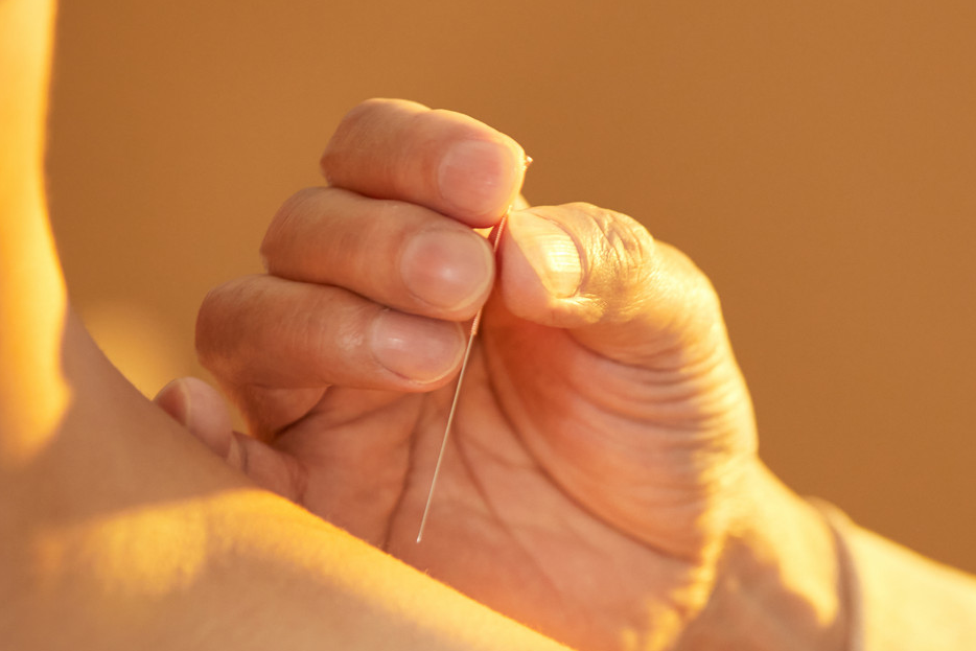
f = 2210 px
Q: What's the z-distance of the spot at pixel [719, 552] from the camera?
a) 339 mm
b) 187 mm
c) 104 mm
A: a
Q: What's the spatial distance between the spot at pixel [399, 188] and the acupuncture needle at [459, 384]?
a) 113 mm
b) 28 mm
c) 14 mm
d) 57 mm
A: b
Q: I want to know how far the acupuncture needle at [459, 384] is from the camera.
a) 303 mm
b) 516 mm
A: a
